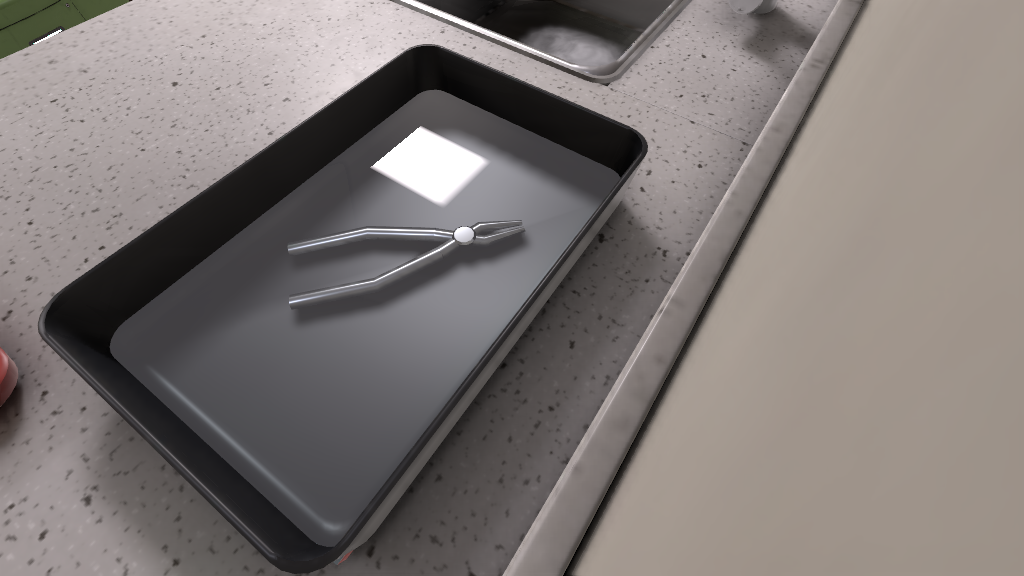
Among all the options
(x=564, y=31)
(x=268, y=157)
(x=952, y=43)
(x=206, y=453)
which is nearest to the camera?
(x=952, y=43)

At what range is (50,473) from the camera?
0.227 m

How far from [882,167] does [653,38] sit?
0.442 metres

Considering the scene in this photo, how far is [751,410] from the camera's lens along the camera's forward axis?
0.063 meters

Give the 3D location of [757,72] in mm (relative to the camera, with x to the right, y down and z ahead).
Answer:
(228, -200, 417)

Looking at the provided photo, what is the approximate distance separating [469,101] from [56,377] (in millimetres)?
318

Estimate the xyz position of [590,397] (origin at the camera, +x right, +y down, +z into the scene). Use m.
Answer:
(0.044, 0.061, 0.252)

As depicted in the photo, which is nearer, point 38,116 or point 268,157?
point 268,157

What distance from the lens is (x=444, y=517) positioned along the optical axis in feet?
0.720

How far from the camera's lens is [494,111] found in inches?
13.84

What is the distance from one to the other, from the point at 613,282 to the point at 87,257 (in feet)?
1.137

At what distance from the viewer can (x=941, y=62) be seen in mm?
70

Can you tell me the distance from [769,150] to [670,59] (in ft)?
0.805

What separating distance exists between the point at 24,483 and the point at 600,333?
309mm

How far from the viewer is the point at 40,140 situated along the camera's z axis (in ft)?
1.159

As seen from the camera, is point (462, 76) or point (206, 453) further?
point (462, 76)

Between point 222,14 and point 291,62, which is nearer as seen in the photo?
point 291,62

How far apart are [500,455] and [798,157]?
0.632 feet

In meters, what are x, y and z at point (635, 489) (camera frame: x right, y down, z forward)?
(0.031, 0.050, 0.112)

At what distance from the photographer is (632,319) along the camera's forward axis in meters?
0.279

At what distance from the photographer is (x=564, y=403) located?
25.0 centimetres

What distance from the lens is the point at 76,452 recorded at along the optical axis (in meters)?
0.232

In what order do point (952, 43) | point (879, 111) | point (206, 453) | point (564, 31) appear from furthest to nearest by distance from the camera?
1. point (564, 31)
2. point (206, 453)
3. point (879, 111)
4. point (952, 43)
